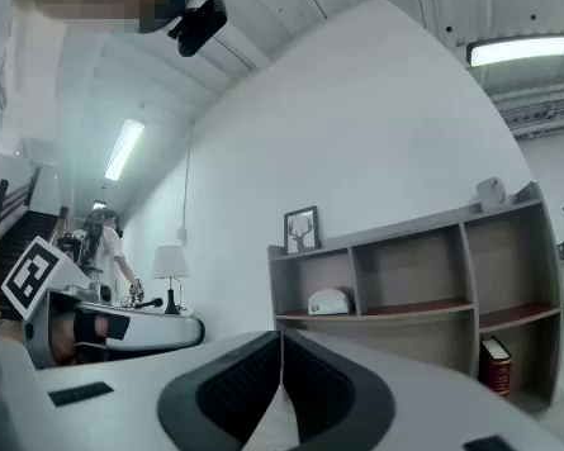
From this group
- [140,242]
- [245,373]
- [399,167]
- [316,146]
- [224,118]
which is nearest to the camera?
[245,373]

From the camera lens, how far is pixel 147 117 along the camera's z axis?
1707 millimetres

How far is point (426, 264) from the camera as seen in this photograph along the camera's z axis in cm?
50.5

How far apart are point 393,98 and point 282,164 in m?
0.59

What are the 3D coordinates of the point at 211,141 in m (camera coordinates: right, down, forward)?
(-0.594, -0.711, 1.499)

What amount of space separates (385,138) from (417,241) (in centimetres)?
40.4

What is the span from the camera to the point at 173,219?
1.69 metres

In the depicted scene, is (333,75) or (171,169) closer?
(333,75)

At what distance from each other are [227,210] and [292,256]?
2.153ft

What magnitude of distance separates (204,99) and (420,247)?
2176mm

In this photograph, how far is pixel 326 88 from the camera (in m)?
0.87

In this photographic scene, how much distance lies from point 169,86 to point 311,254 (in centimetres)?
203.9

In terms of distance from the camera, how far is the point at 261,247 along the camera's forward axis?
937mm

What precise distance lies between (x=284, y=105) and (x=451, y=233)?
1045 millimetres

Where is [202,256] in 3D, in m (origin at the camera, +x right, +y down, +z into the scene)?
(-0.555, 0.212, 1.264)

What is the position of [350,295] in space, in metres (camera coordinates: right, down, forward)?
(0.245, 0.251, 0.635)

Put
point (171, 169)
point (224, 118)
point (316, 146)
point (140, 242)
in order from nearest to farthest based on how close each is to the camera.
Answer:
point (316, 146) → point (224, 118) → point (171, 169) → point (140, 242)

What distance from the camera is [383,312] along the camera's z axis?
47.9 centimetres

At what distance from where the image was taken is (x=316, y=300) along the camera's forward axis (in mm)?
602

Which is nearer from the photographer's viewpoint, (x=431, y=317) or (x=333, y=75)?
(x=431, y=317)

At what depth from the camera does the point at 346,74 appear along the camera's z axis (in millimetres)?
808

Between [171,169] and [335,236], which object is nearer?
[335,236]

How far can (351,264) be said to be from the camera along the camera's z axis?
1.747 feet
